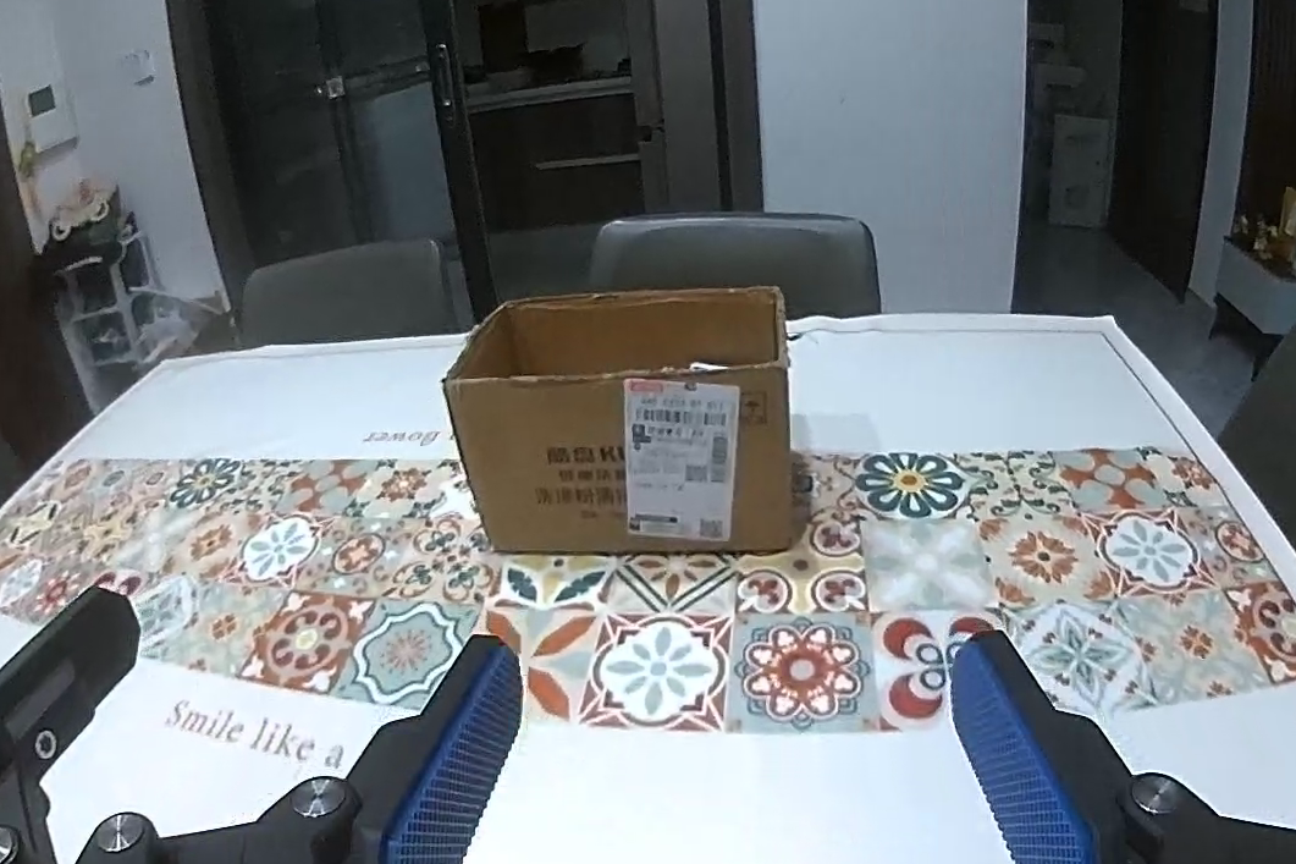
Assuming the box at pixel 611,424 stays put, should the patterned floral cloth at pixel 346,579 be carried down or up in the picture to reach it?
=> Up.
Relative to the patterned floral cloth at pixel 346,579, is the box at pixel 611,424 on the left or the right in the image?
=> Right.
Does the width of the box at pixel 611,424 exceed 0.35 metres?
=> No.
